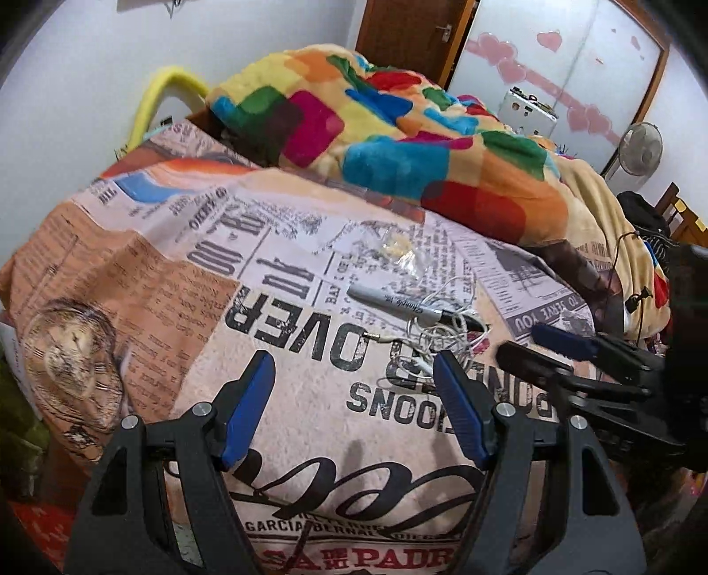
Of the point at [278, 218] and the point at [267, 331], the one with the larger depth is the point at [278, 218].
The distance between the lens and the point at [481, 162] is 13.3 inches.
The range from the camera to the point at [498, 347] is 9.7 inches.
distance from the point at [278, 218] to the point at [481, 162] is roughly 11.6 inches
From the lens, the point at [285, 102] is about 16.7 inches away.
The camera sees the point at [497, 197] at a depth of 13.6 inches.
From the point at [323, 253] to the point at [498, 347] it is 8.1 inches.
